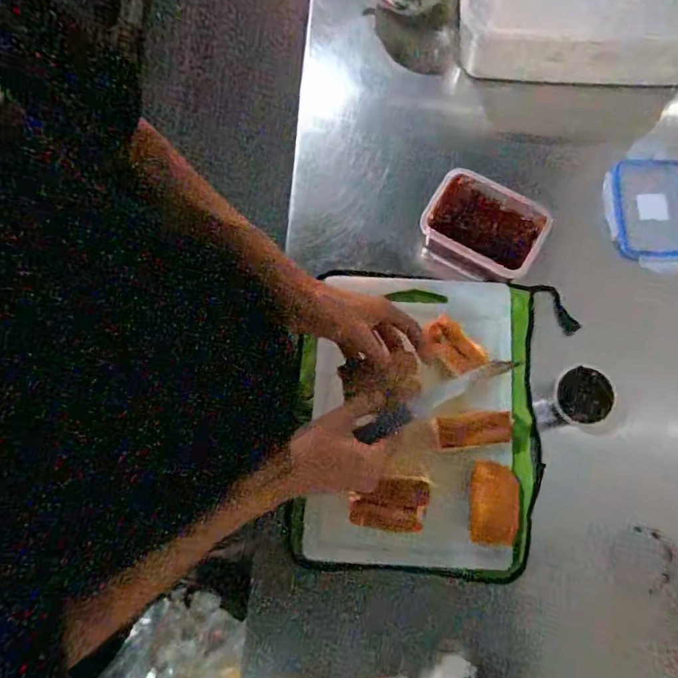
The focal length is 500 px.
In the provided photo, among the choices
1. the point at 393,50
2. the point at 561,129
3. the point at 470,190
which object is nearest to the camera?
the point at 470,190

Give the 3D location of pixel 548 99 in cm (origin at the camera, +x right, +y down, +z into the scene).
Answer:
(31.5, -35.2, 71.8)

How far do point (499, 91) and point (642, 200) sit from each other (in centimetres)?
26.1

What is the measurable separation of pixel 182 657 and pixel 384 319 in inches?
31.94

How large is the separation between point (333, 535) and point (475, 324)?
307 millimetres

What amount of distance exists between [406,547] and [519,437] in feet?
0.609

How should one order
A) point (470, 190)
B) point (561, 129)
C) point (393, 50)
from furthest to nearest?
point (393, 50)
point (561, 129)
point (470, 190)

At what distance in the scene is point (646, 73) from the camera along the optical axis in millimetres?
678

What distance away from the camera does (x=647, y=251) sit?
629 millimetres

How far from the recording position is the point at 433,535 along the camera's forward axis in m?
0.556

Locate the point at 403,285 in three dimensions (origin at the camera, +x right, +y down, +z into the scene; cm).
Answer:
(9.0, -7.0, 65.4)

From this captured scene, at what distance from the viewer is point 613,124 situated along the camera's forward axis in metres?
0.692

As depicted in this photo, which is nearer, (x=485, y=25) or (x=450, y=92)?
(x=485, y=25)

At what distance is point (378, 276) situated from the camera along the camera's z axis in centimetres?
65.9

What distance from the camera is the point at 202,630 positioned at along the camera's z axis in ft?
3.198

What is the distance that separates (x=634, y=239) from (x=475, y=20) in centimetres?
36.2

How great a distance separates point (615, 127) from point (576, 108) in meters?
0.063

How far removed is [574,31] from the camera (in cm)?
64.2

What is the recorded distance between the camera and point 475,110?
2.431ft

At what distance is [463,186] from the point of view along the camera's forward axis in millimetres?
646

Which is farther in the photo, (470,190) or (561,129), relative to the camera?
(561,129)

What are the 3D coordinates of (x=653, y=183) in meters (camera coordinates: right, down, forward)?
(0.443, -0.216, 0.661)
